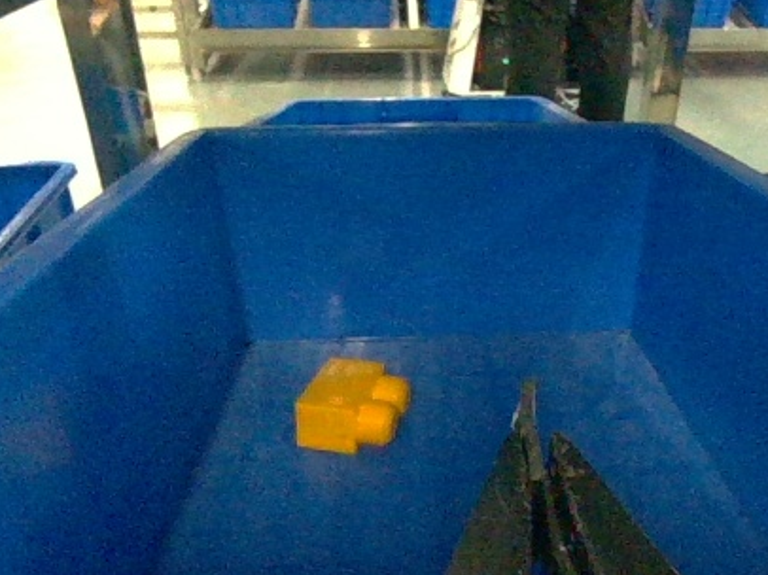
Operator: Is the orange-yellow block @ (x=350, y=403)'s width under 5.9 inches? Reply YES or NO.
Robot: YES.
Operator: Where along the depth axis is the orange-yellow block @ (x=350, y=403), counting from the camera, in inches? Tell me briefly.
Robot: The orange-yellow block @ (x=350, y=403) appears at a camera distance of 18.1 inches.
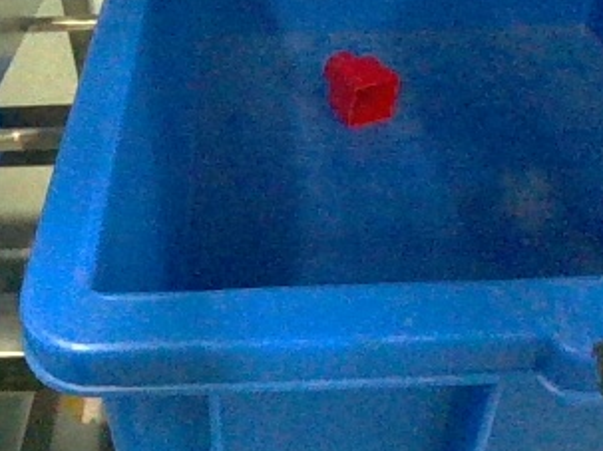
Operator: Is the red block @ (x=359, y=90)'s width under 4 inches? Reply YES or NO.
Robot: YES.
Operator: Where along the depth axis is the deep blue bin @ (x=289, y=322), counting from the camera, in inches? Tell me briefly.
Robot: The deep blue bin @ (x=289, y=322) appears at a camera distance of 6.5 inches.
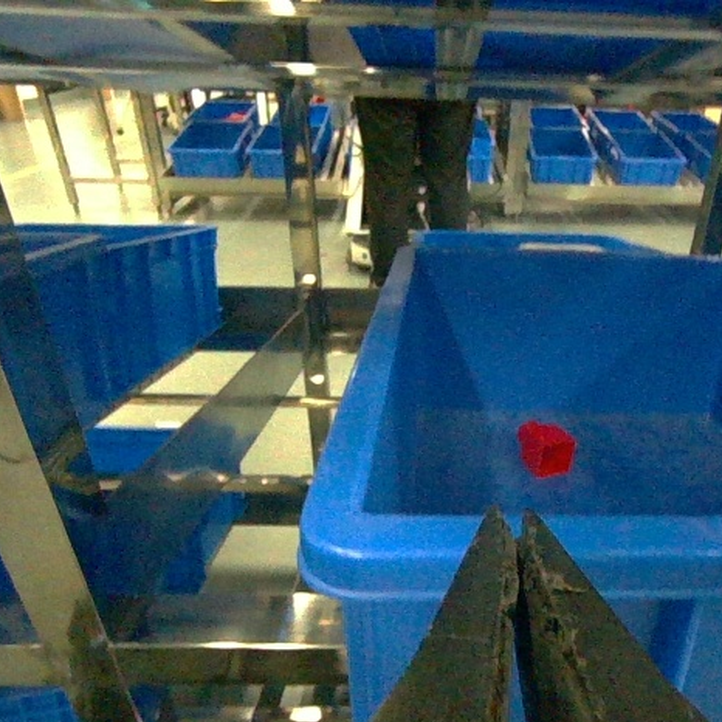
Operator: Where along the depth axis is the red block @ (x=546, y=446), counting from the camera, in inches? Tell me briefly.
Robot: The red block @ (x=546, y=446) appears at a camera distance of 20.4 inches.
